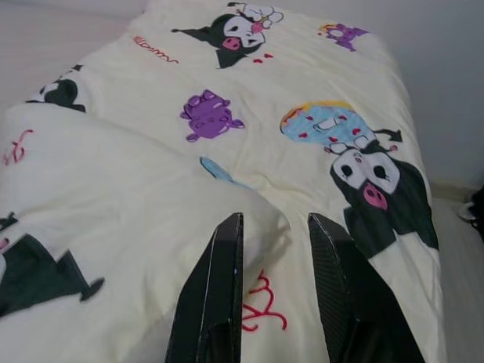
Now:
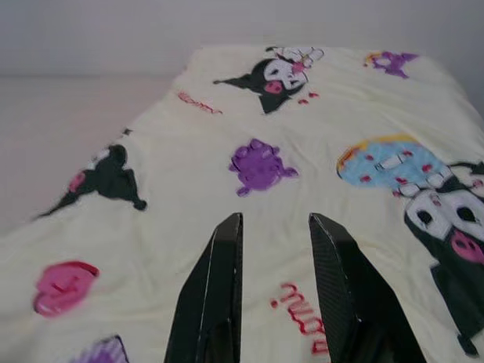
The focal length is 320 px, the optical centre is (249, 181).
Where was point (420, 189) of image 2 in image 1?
[347, 148]
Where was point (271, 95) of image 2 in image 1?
[228, 50]
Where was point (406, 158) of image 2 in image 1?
[340, 122]
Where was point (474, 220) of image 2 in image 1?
[384, 177]
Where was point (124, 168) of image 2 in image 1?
[74, 103]
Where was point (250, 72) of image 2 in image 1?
[210, 25]
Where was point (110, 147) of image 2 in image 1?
[58, 81]
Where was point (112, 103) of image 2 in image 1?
[60, 37]
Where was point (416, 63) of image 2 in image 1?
[364, 39]
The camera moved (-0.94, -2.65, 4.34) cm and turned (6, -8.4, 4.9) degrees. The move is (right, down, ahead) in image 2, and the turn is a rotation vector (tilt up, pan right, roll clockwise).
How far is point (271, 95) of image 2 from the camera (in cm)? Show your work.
In image 1: (228, 50)
Lens distortion: small
Corrected for the turn = (228, 50) rotated by (-6, 8.4, -4.9) degrees = (266, 88)
Shift in y = 88 − 95 = -7 px, too small to triangulate
Estimated depth ≈ 69.0 cm
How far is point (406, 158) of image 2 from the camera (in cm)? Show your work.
In image 1: (340, 122)
Lens distortion: small
Corrected for the turn = (340, 122) rotated by (-6, 8.4, -4.9) degrees = (387, 144)
Shift in x = 387 − 406 = -19 px
Pixels from centre = 387 − 249 = 138 px
Depth = (focal length × move right − pixels from centre × move ahead) ÷ shift = (320 × (-0.94) − 138 × 4.34) ÷ (-19) = (-300.8 − 598.92) ÷ (-19) = -899.72 ÷ (-19) = 47.4 cm
